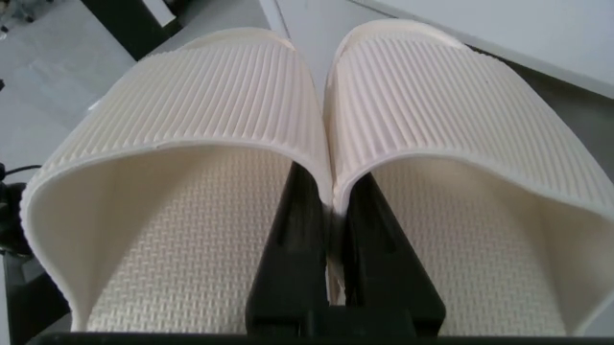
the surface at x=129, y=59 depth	193 centimeters
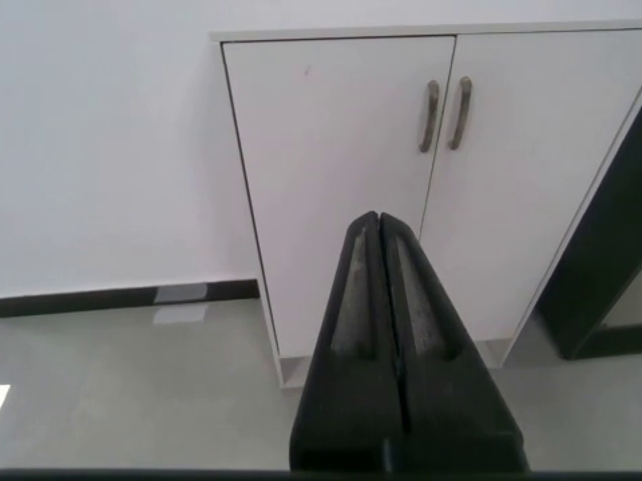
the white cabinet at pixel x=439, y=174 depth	57 centimeters
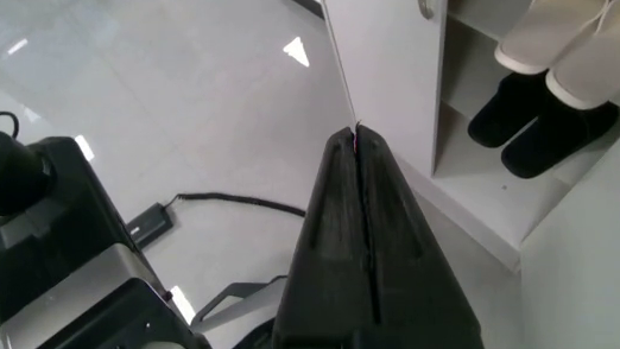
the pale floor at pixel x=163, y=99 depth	144 centimeters
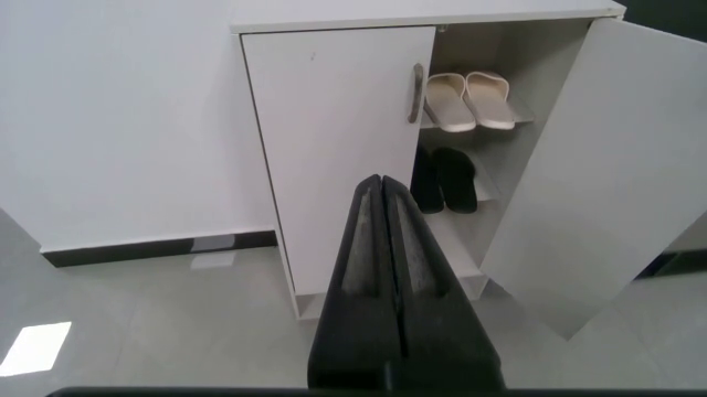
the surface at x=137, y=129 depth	79 centimeters
